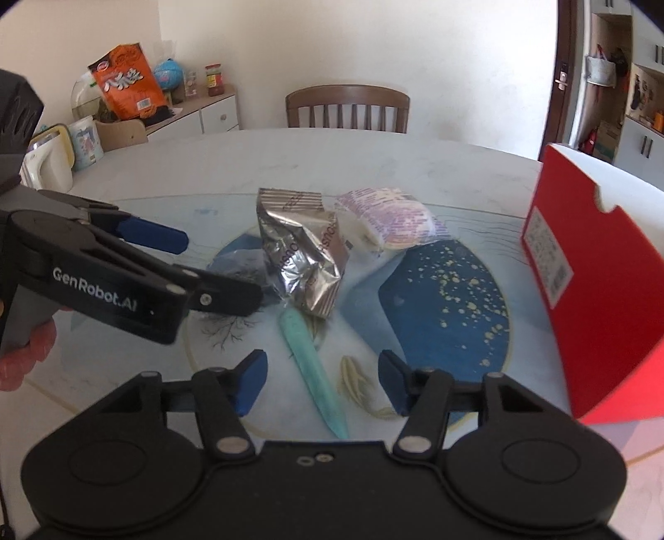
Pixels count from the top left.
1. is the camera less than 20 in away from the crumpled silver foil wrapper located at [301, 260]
yes
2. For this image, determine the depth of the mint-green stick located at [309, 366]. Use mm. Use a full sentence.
Looking through the camera, the mint-green stick located at [309, 366] is about 174 mm away.
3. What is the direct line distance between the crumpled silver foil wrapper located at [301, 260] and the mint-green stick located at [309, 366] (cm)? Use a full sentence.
The crumpled silver foil wrapper located at [301, 260] and the mint-green stick located at [309, 366] sit about 7.1 cm from each other.
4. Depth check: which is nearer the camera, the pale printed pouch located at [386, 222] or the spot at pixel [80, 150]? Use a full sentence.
Of the pale printed pouch located at [386, 222] and the spot at pixel [80, 150], nearest the camera position is the pale printed pouch located at [386, 222].
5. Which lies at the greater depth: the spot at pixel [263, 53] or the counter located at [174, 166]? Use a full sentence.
Of the spot at pixel [263, 53] and the counter located at [174, 166], the one farther from the camera is the spot at pixel [263, 53].
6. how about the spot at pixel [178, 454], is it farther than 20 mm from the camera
yes
